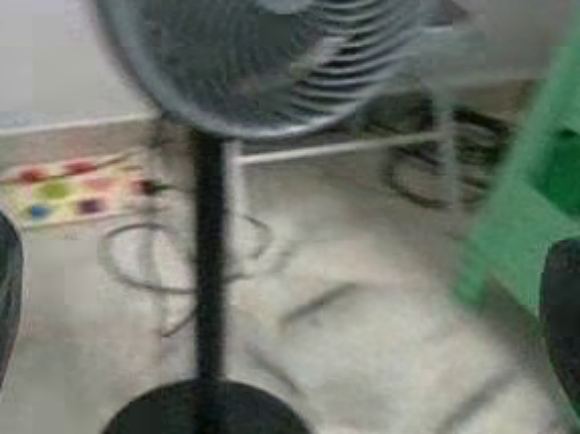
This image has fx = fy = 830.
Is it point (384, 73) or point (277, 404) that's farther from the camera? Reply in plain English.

Between point (384, 73) and point (277, 404), the greater distance from the camera belongs to point (277, 404).

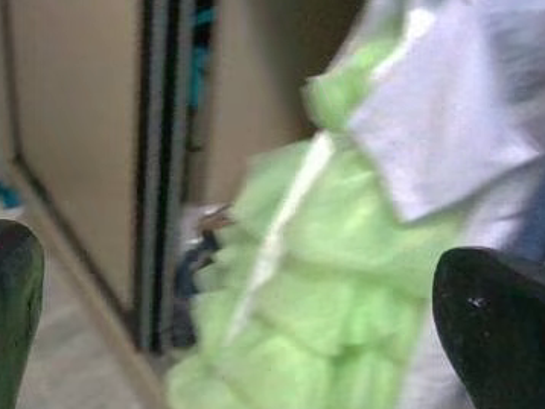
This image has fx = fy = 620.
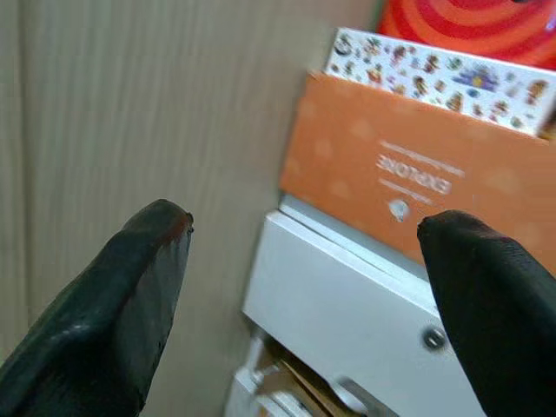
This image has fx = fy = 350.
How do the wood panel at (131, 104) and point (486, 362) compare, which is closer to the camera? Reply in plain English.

Between the wood panel at (131, 104) and point (486, 362), the lens is nearest to point (486, 362).

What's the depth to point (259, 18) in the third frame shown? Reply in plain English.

Point (259, 18) in the third frame shown lies at roughly 27.1cm from the camera.

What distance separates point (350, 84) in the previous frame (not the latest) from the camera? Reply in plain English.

The depth of point (350, 84) in the previous frame (not the latest) is 66.2cm.

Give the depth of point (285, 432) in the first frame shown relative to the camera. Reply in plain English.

Seen from the camera, point (285, 432) in the first frame shown lies at a depth of 104.8cm.

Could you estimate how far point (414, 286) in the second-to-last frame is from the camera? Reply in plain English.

Measured from the camera, point (414, 286) in the second-to-last frame is 61.3cm away.

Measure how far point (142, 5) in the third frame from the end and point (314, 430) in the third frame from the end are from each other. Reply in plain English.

Point (142, 5) in the third frame from the end and point (314, 430) in the third frame from the end are 69.9cm apart.

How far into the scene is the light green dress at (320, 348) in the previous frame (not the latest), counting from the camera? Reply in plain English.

From the lens, the light green dress at (320, 348) in the previous frame (not the latest) is about 63.5cm away.

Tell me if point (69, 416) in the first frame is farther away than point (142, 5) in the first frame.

Yep.

